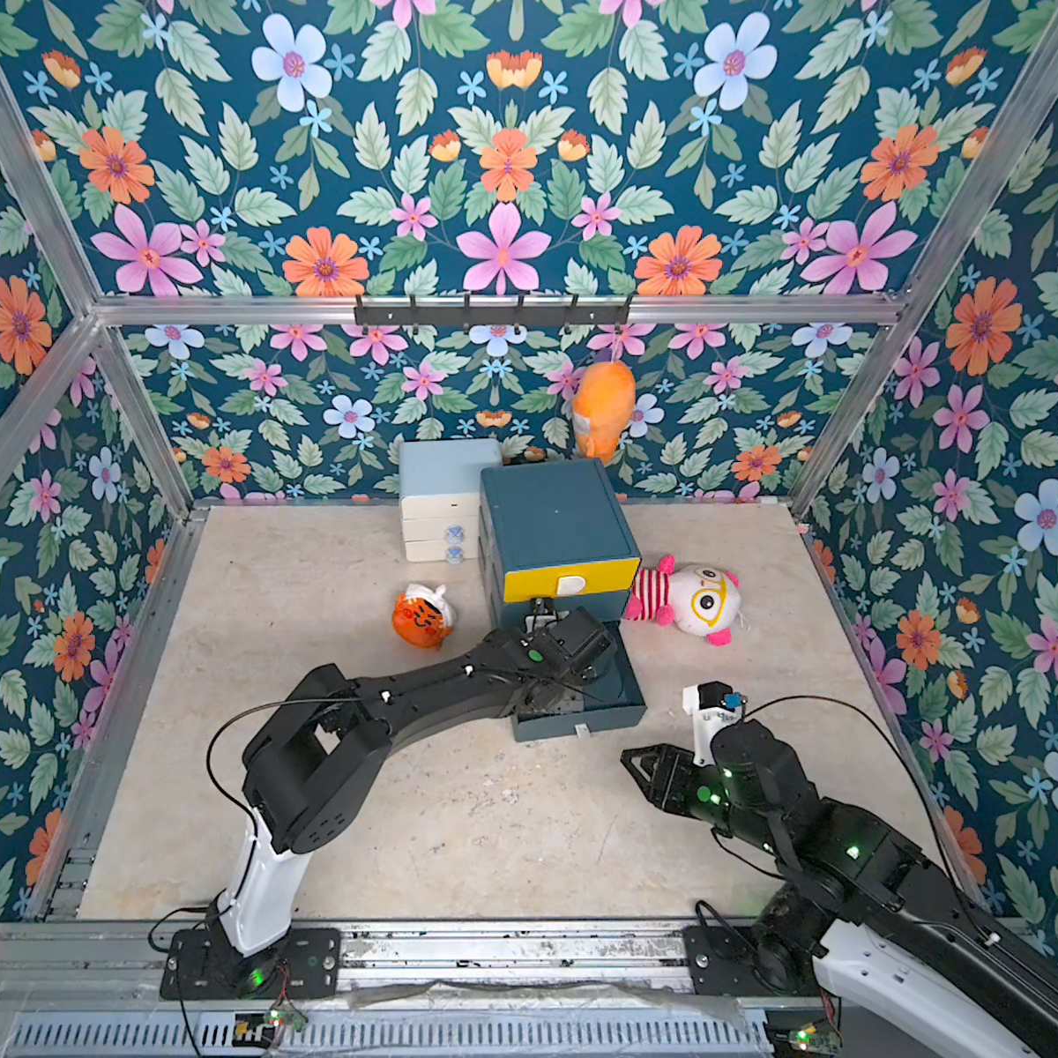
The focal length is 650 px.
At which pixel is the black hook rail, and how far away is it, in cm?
(413, 315), 93.8 cm
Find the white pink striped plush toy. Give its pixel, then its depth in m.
(706, 601), 0.991 m
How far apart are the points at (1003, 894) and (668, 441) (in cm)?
78.8
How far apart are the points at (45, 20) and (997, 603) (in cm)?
131.2
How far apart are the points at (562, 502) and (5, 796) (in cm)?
82.0
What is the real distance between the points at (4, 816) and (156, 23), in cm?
94.1
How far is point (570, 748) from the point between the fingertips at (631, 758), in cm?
15.7
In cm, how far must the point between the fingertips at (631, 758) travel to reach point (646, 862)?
16.1
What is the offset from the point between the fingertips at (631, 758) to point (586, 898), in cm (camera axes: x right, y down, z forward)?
-4.9, 18.1, 2.4
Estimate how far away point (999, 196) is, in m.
0.813
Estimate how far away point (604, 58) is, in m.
0.724
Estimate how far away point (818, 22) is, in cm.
70.5
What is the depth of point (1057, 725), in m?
0.746
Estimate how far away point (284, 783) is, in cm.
50.7
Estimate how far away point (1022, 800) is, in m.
0.789
